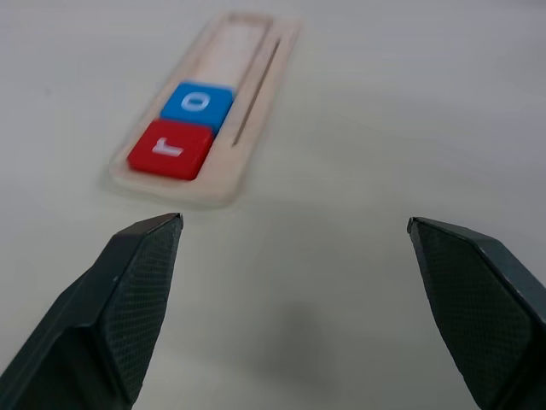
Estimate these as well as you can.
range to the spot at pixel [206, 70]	21.2 centimetres.
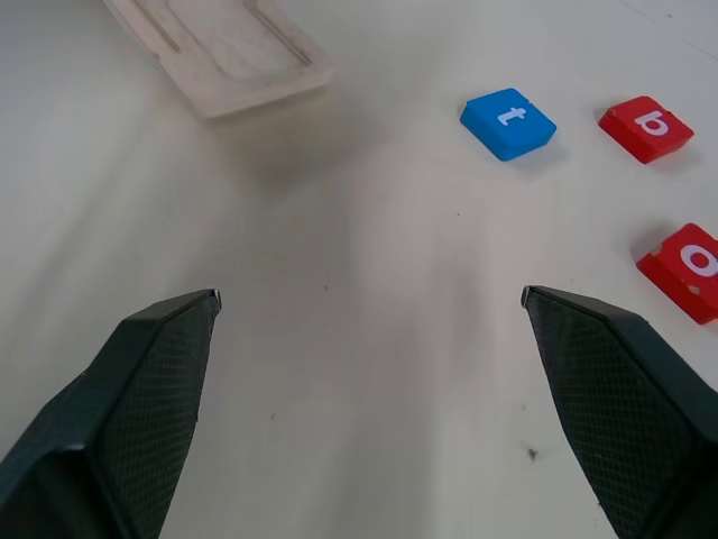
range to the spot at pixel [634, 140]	21.1 centimetres.
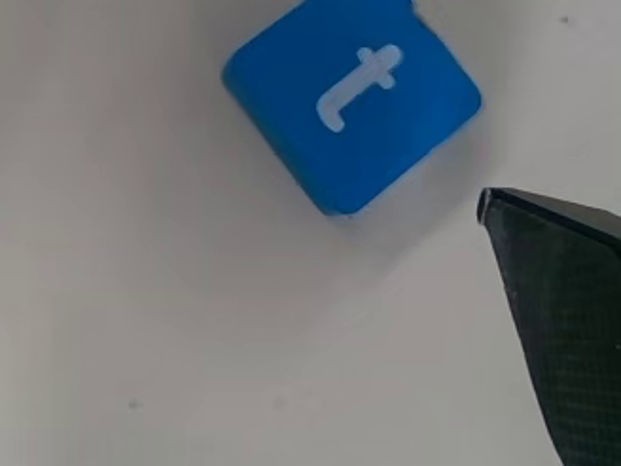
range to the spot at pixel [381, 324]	12.7 centimetres.
